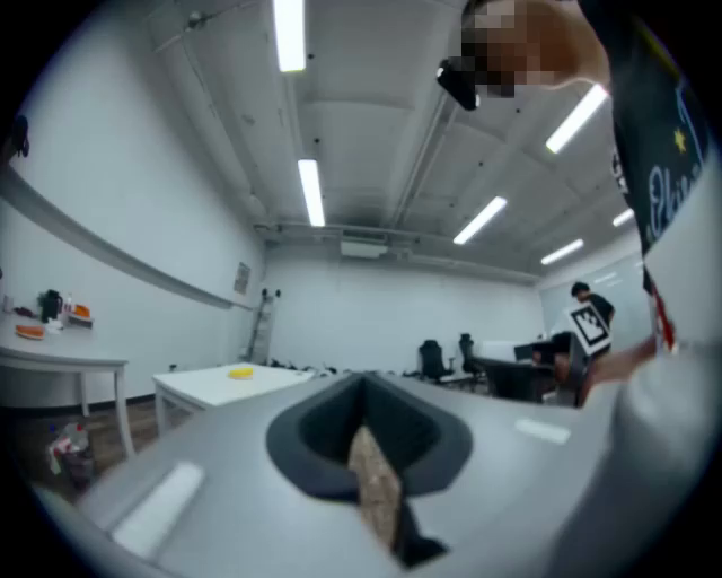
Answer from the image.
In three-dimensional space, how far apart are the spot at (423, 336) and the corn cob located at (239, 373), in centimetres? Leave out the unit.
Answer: 370.4
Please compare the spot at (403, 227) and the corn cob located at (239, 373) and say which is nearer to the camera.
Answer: corn cob located at (239, 373)
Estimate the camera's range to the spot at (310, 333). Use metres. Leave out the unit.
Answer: 3.480
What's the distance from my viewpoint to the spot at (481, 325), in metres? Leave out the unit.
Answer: 4.012
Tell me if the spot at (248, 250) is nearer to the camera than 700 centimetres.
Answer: yes
